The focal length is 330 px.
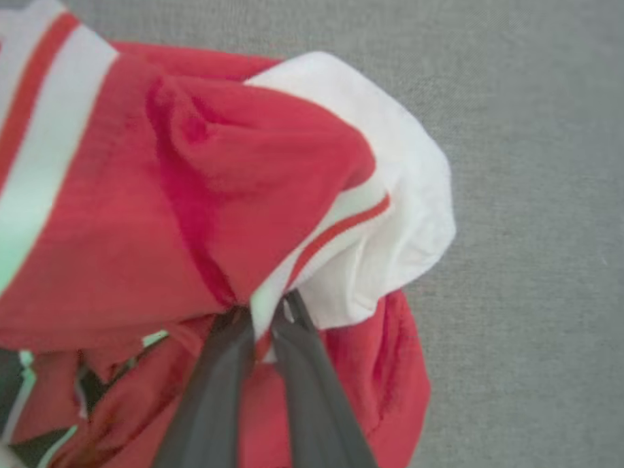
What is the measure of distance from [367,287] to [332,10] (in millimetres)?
130

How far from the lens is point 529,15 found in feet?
0.630

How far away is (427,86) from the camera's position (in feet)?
0.531

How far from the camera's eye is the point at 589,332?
173 mm

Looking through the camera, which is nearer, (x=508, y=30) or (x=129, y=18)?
(x=129, y=18)

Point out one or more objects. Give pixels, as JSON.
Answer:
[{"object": "garment", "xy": [105, 212]}]

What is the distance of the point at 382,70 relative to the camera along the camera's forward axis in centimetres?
15.7

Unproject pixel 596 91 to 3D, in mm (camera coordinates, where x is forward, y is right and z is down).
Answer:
(196, 155, -78)

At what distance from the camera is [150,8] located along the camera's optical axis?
0.134 meters

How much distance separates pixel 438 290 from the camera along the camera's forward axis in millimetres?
150

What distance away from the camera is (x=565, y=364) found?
167 mm

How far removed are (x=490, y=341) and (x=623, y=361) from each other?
85mm

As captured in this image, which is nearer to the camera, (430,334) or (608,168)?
(430,334)

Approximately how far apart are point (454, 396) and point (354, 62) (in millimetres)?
154

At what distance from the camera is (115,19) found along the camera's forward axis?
129 mm

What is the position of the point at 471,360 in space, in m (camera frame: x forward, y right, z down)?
(0.152, 0.070, 0.056)

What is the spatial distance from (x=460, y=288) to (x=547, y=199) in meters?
0.066

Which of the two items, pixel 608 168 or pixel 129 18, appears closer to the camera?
pixel 129 18
